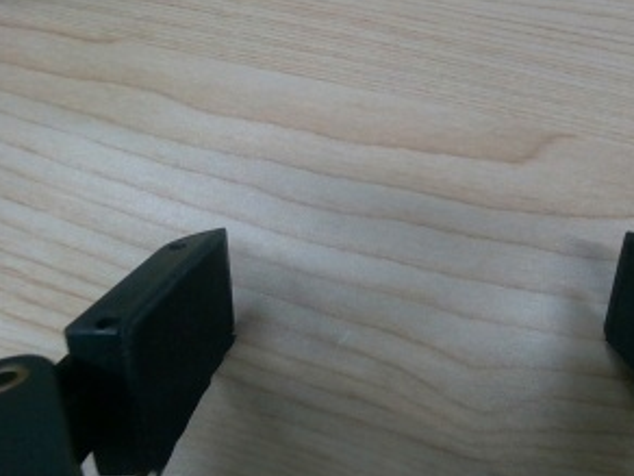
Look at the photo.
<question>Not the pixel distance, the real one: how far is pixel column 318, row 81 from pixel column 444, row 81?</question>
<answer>The estimated distance from pixel column 444, row 81 to pixel column 318, row 81 is 3.6cm.</answer>
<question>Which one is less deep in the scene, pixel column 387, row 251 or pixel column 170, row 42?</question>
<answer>Of pixel column 387, row 251 and pixel column 170, row 42, the lower depth value goes to pixel column 387, row 251.</answer>
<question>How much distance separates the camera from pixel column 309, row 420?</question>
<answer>The depth at pixel column 309, row 420 is 9.3cm.</answer>
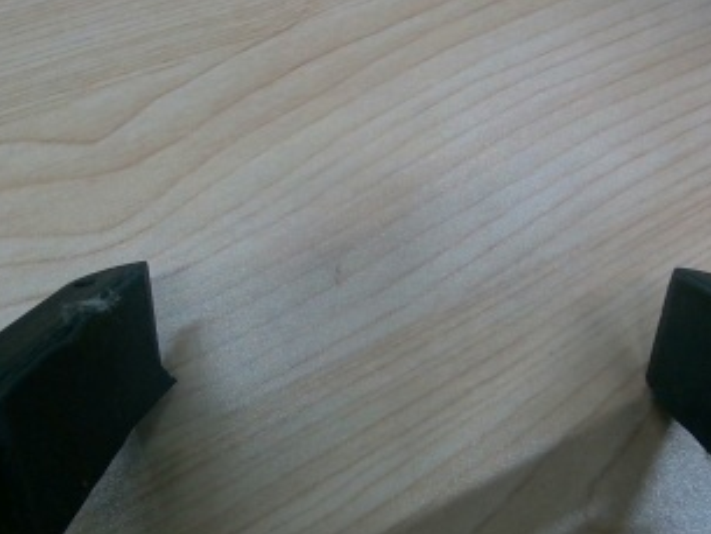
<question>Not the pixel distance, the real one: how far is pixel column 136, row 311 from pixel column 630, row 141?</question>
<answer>The estimated distance from pixel column 630, row 141 to pixel column 136, row 311 is 11.5cm.</answer>
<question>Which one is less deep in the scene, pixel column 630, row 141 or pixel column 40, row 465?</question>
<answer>Of pixel column 630, row 141 and pixel column 40, row 465, the lower depth value goes to pixel column 40, row 465.</answer>
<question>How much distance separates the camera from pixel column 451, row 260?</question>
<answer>The depth at pixel column 451, row 260 is 10.7cm.</answer>
